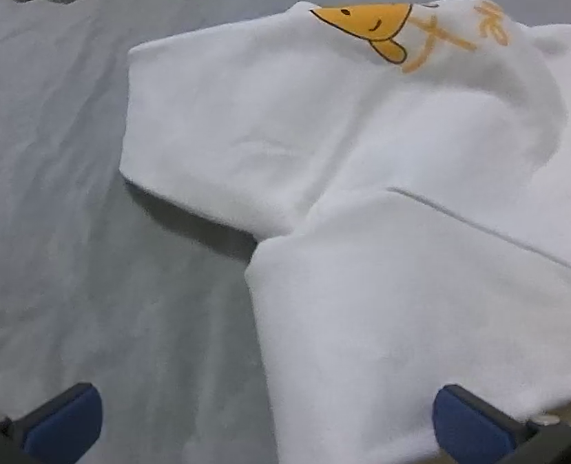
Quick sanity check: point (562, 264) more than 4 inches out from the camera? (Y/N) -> Y.
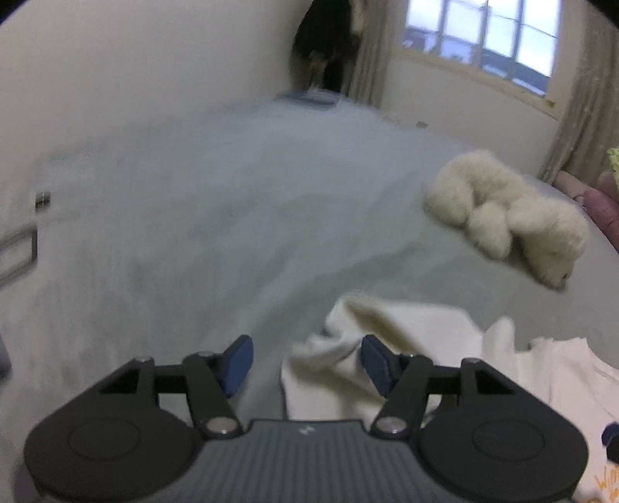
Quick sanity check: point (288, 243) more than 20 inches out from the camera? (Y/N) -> N.
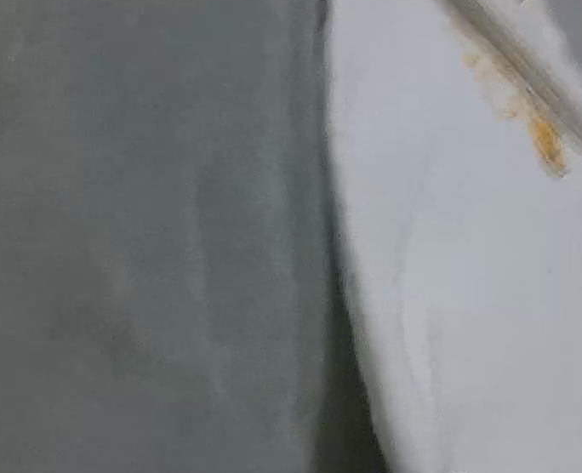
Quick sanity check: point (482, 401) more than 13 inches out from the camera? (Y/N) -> N.
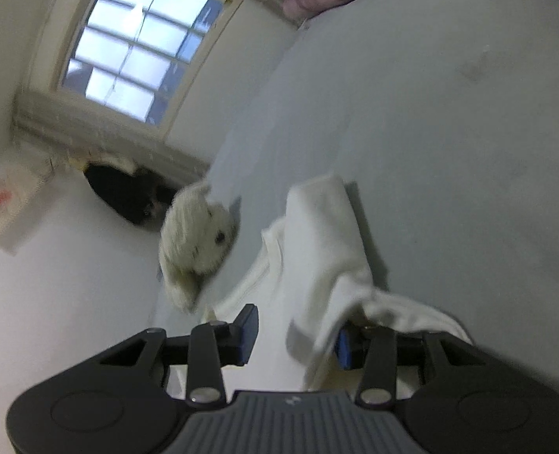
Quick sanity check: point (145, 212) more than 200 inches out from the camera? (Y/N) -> N.
